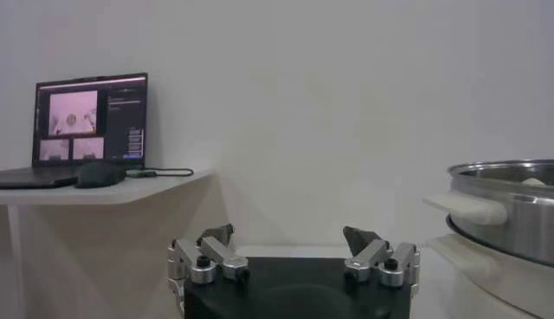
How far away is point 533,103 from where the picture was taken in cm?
61.2

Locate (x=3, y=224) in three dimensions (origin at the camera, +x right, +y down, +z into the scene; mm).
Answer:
(-710, 165, 729)

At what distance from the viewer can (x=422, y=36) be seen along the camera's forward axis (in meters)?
0.646

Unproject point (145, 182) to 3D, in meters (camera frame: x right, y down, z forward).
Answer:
(-0.250, 0.041, 0.535)

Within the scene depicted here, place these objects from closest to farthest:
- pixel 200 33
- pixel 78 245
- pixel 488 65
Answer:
pixel 488 65 < pixel 200 33 < pixel 78 245

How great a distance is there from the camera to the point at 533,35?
0.608 m

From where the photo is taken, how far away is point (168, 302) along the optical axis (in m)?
0.796

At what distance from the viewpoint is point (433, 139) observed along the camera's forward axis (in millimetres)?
650

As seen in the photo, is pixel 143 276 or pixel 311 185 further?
pixel 143 276

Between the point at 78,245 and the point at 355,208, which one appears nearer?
the point at 355,208

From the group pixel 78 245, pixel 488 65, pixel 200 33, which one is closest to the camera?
pixel 488 65

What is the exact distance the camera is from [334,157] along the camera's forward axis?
0.692 metres

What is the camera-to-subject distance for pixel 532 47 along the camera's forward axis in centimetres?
60.9

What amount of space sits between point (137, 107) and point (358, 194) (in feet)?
2.001

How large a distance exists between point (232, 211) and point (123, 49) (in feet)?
1.771

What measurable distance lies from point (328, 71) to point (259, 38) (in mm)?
194

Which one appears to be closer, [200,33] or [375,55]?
[375,55]

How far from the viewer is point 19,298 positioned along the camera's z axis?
2.802 feet

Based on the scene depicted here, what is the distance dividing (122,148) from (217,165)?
0.833 ft

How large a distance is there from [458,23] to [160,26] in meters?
0.735

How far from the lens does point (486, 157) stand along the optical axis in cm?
63.2

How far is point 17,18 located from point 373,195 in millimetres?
1138

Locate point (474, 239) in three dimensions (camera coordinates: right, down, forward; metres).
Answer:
(0.221, 0.089, 0.317)
